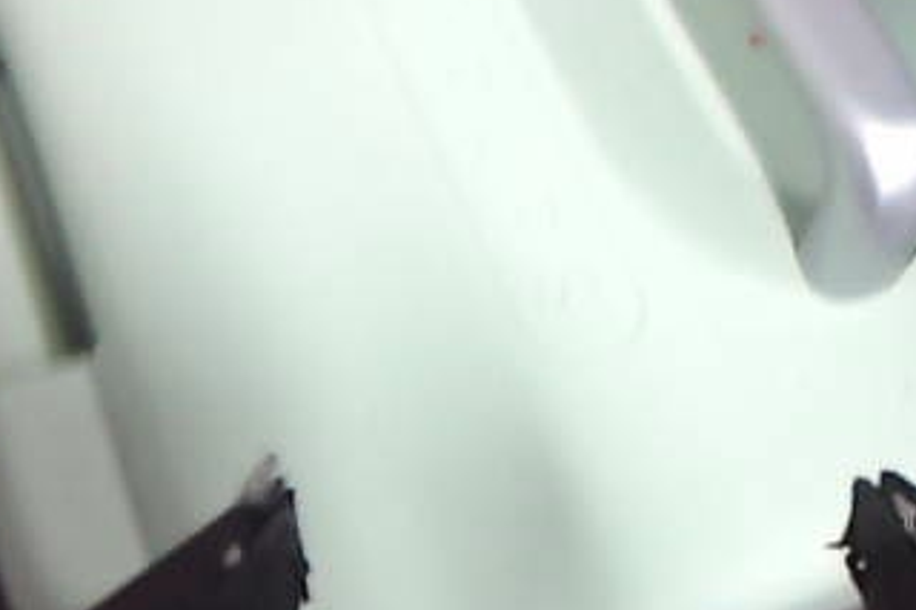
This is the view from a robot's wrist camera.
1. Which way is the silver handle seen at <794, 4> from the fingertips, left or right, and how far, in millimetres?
Should be 41 millimetres right.
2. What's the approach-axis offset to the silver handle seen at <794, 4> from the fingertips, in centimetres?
15.3 centimetres in the pointing direction.
